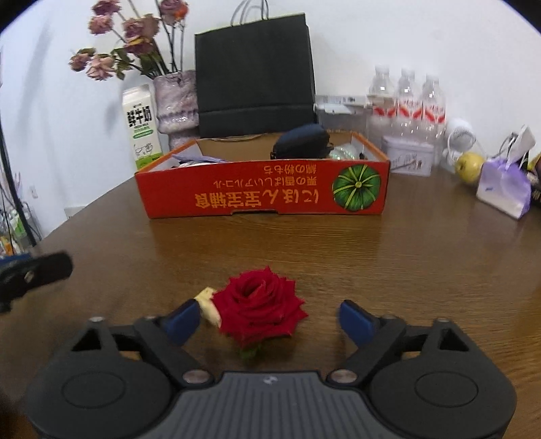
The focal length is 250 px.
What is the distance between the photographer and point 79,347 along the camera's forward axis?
6.2cm

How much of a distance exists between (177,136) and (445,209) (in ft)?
1.861

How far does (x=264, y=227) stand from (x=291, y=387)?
24.0 cm

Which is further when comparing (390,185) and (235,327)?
(390,185)

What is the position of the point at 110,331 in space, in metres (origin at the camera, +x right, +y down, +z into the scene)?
(-0.058, 0.032, 0.073)

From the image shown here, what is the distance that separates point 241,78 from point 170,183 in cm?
30.0

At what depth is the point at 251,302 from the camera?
0.147m

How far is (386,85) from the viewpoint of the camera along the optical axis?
433mm

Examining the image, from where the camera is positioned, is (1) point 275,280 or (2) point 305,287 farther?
(2) point 305,287

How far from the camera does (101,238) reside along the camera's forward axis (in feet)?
0.988

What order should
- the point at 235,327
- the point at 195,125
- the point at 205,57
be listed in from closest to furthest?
1. the point at 235,327
2. the point at 205,57
3. the point at 195,125

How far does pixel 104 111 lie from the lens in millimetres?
638

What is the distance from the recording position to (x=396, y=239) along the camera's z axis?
247mm

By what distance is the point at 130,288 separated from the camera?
21.1cm

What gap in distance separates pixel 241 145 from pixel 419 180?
353 mm

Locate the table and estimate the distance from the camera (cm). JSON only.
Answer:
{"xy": [423, 270], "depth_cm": 20.2}

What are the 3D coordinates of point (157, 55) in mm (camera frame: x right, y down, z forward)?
(-253, -418, 395)

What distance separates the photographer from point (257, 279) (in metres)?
0.158
